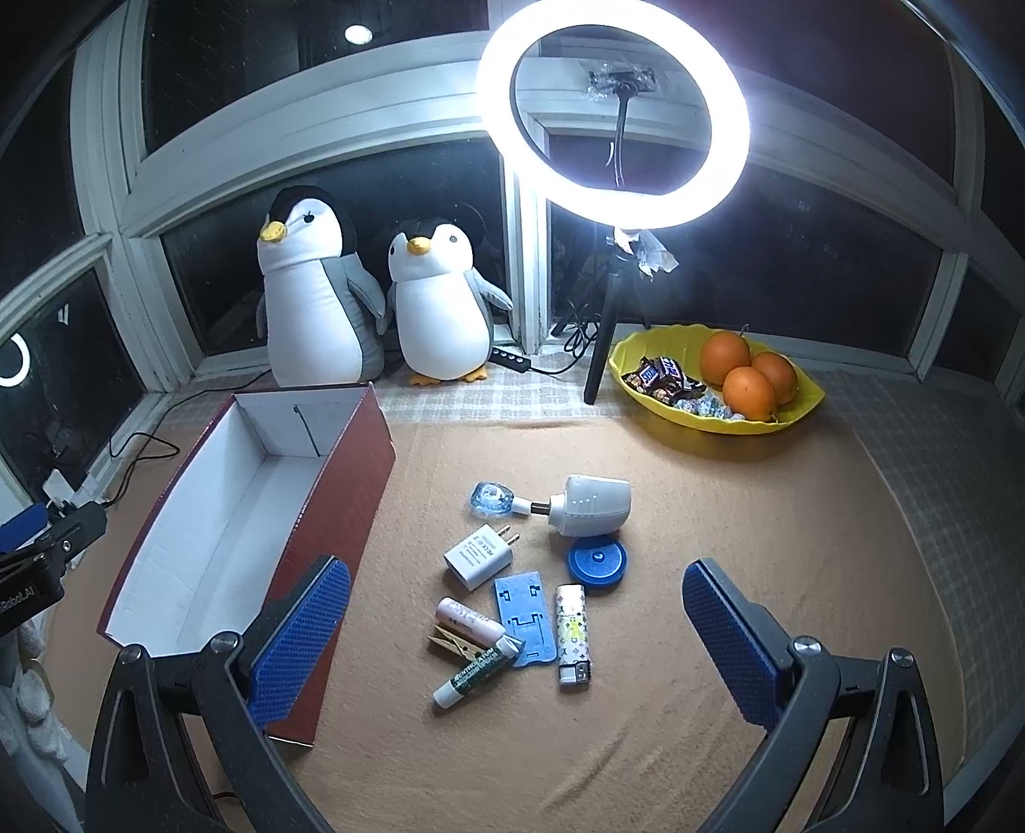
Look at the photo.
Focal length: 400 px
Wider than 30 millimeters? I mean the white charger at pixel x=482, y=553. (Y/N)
Y
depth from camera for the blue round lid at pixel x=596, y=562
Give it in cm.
Depth: 31.4 centimeters.
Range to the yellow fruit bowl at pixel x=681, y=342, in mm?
520 millimeters, roughly.
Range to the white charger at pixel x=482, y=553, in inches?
12.3 inches or so.
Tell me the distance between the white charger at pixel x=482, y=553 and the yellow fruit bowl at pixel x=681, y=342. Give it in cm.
Straight line: 41.1 centimeters.
